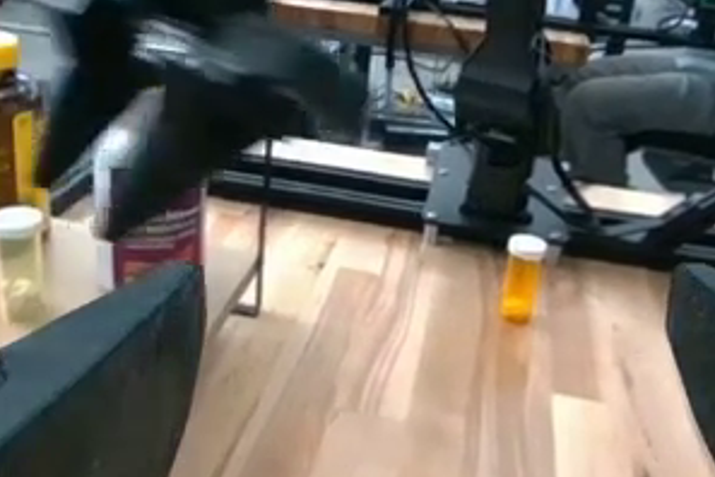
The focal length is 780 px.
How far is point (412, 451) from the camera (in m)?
0.435
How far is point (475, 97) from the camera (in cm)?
61.9
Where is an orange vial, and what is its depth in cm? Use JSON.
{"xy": [526, 246], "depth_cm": 55.7}
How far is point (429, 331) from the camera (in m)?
0.547
